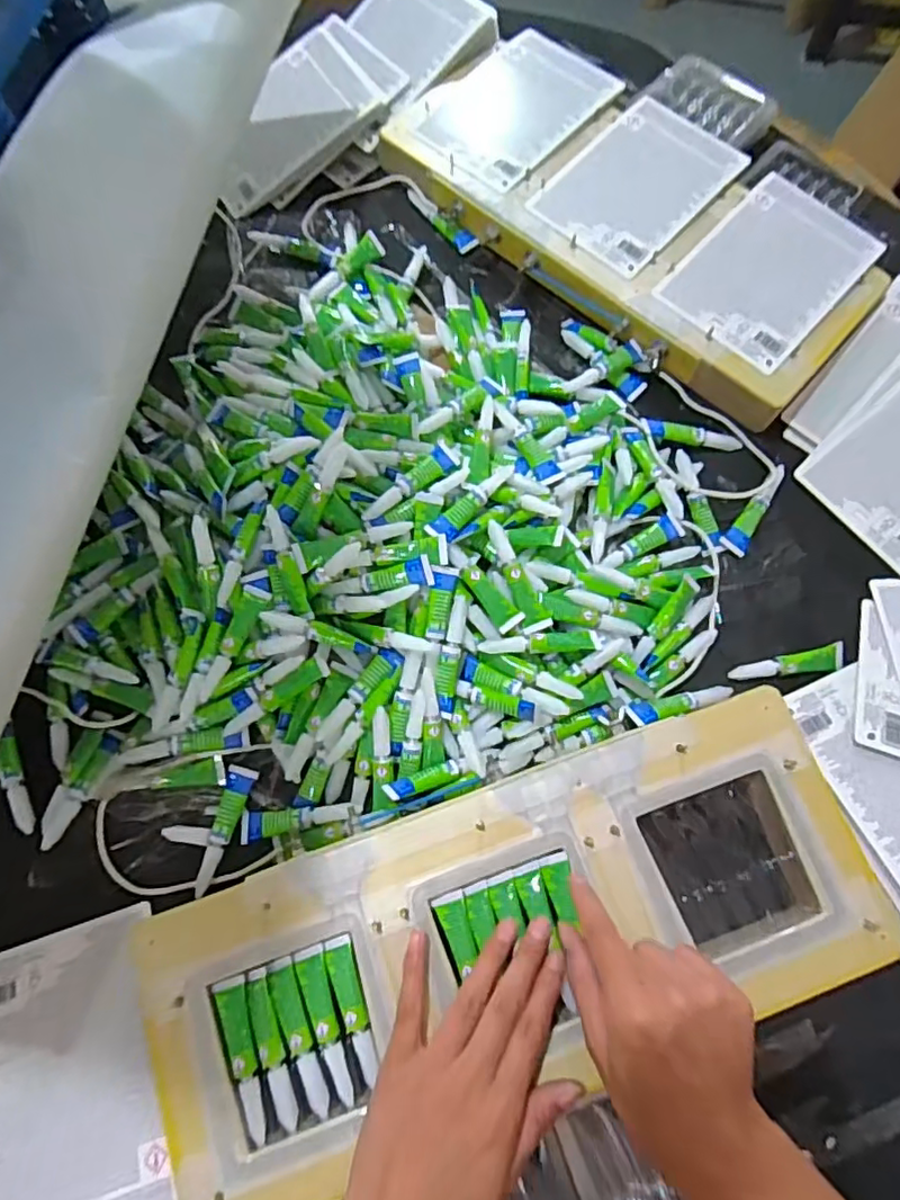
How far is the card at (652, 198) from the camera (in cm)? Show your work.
Opposite edges: (574, 246), (696, 125)
Actual size ≈ 14.6 cm
Size in pixels = √((696 − 574)² + (246 − 125)²) = 172 px
Focal length ≈ 640 px
Depth = focal length × actual size / size in pixels = 640 × 14.6 / 172 = 54.3 cm
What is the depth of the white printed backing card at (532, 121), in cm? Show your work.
Opposite edges: (451, 174), (584, 58)
Actual size ≈ 15.7 cm
Size in pixels = √((584 − 451)² + (174 − 58)²) = 176 px
Depth = focal length × actual size / size in pixels = 640 × 15.7 / 176 = 57.1 cm
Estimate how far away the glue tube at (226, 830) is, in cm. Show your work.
Opposite edges: (245, 767), (194, 898)
Actual size ≈ 9.2 cm
Size in pixels = √((245 − 194)² + (898 − 767)²) = 141 px
Depth = focal length × actual size / size in pixels = 640 × 9.2 / 141 = 41.8 cm
